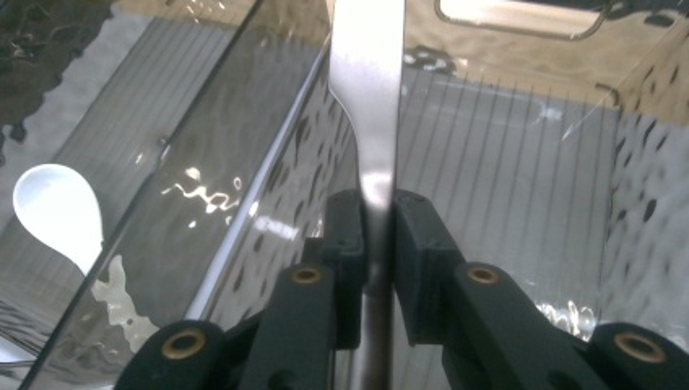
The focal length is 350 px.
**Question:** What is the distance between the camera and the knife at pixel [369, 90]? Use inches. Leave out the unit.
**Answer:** 4

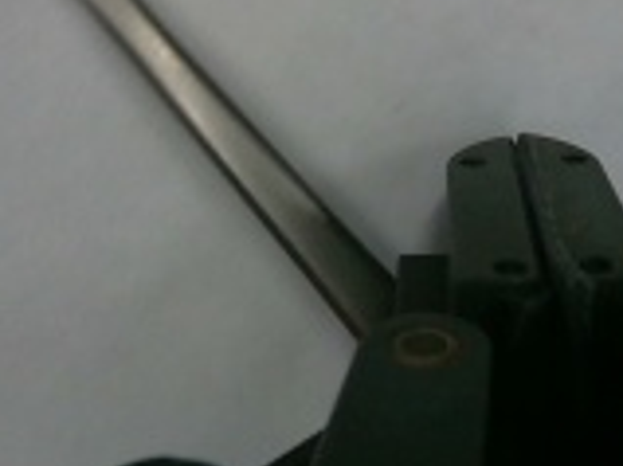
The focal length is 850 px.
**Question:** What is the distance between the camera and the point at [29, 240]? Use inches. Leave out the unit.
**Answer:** 4

